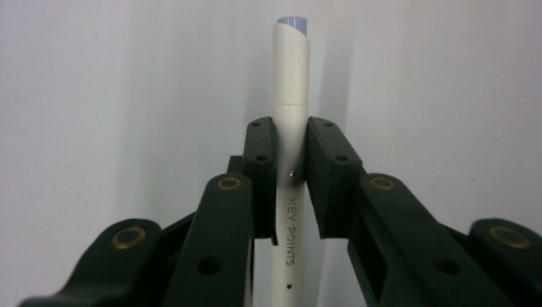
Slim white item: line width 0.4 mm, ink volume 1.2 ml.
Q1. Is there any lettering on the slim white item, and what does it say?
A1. Yes, it says "KEY POINTS".

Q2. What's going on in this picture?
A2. A black two-jawed gripper is holding a slim white pen upright in front of a plain, pale background.

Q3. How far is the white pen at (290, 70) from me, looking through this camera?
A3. ~10.0cm

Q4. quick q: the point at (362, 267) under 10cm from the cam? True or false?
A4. true

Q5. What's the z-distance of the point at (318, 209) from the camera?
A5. ~9.1cm

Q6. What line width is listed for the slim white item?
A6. Its listed line width is 0.4 mm.

